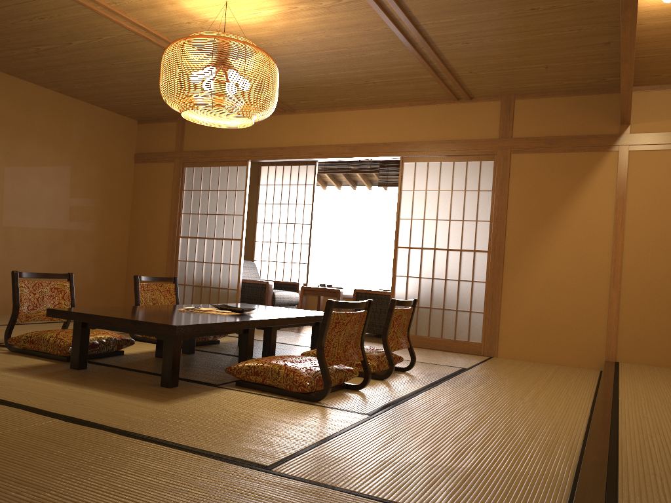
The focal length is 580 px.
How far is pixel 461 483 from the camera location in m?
1.98

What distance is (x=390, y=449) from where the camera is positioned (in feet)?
7.61

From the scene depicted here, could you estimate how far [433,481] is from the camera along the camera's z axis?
6.51ft

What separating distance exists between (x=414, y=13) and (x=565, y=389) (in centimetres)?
279

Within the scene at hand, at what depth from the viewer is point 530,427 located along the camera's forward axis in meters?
2.85

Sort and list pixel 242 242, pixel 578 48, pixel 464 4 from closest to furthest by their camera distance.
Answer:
1. pixel 464 4
2. pixel 578 48
3. pixel 242 242

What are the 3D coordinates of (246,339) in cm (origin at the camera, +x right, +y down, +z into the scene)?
(-58, 50, 379)

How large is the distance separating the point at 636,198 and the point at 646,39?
1.43 metres

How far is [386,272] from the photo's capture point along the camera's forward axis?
14.3 meters

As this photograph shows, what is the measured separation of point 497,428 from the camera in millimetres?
2789

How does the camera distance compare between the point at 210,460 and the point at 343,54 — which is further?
the point at 343,54

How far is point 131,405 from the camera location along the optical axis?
8.95ft

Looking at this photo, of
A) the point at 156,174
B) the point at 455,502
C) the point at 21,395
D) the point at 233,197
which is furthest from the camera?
the point at 233,197

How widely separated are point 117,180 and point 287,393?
526 cm

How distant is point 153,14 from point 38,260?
11.3ft

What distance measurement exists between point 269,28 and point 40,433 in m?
3.34

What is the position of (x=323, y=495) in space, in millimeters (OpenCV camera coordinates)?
(-37, 716, 1789)

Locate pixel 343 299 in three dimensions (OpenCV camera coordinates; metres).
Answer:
(0.11, 0.51, 8.07)

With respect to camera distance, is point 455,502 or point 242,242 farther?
point 242,242

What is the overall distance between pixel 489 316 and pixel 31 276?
391 cm

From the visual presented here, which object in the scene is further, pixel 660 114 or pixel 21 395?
pixel 660 114

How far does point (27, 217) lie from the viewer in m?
6.32

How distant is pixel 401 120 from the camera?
6025mm
